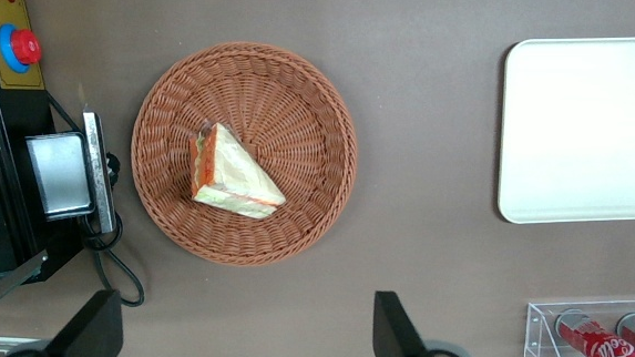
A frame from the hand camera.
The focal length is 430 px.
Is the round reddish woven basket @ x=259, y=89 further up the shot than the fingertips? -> Yes.
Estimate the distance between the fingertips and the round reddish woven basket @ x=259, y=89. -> That's about 444 mm.
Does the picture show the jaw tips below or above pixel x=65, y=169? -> The jaw tips appear below pixel x=65, y=169 in the picture.
